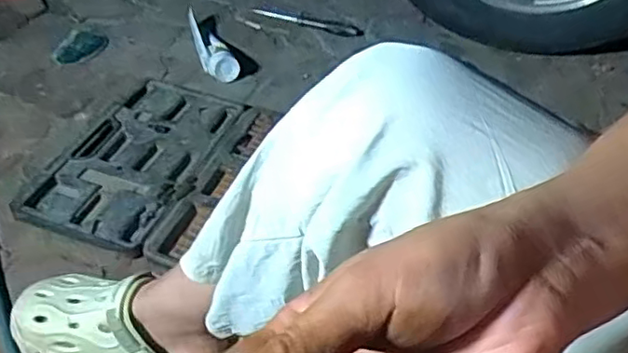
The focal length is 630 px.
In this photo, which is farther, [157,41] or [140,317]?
[157,41]

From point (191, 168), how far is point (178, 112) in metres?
0.140

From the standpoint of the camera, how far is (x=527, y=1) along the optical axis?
1.194m

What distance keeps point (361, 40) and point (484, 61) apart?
0.253 meters

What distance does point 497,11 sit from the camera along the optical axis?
1254 mm

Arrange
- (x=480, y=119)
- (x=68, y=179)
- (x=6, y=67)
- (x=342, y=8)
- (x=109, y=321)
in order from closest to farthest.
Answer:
(x=480, y=119) → (x=109, y=321) → (x=68, y=179) → (x=6, y=67) → (x=342, y=8)

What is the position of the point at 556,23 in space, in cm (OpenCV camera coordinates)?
(46.0, -28.9, 119.7)

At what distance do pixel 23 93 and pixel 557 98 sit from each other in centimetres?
96.7

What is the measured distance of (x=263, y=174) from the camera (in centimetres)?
44.5

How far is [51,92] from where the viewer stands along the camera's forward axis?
3.524ft

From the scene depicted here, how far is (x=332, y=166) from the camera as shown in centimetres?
37.3

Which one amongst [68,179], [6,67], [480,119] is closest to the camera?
[480,119]

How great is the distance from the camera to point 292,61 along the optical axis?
1185 mm

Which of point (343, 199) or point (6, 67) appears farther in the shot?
point (6, 67)

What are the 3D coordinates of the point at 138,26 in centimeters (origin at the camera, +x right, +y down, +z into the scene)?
(-33.6, -28.7, 123.3)

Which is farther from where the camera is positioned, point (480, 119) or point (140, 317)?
point (140, 317)

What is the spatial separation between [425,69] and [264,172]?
138 mm

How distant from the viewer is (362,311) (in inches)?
7.66

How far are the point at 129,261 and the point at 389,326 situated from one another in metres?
0.681

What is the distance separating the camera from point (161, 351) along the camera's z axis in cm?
67.2

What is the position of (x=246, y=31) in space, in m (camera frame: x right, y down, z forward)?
(-0.132, -0.285, 1.255)

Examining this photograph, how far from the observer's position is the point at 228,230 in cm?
48.4

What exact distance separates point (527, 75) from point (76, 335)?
967mm
